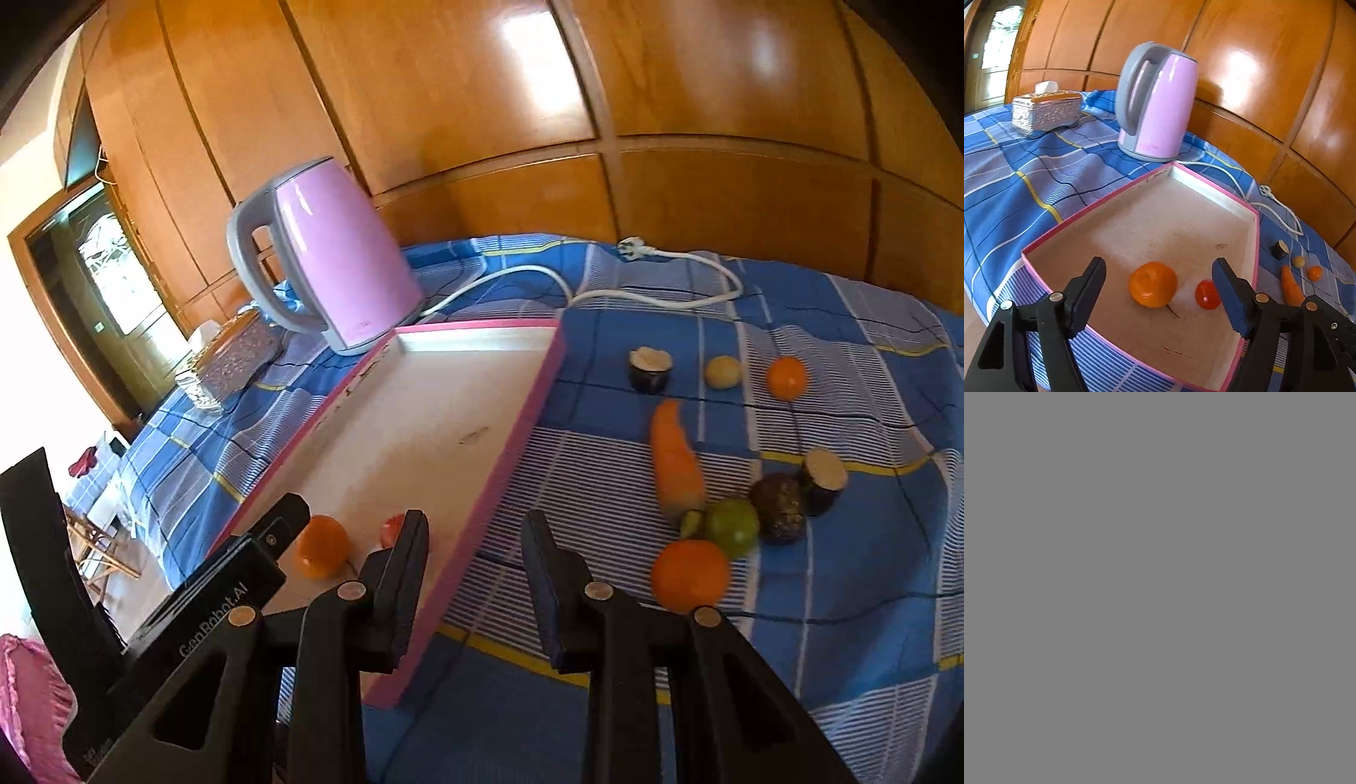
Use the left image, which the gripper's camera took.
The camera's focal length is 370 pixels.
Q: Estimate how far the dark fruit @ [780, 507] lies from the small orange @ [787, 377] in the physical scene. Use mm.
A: 114 millimeters
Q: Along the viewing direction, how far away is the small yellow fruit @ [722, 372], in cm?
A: 23 centimeters
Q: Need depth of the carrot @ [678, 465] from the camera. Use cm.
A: 18 centimeters
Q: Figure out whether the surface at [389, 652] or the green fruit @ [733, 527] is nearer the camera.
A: the surface at [389, 652]
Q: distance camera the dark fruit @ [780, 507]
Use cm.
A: 14 centimeters
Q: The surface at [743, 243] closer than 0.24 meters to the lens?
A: no
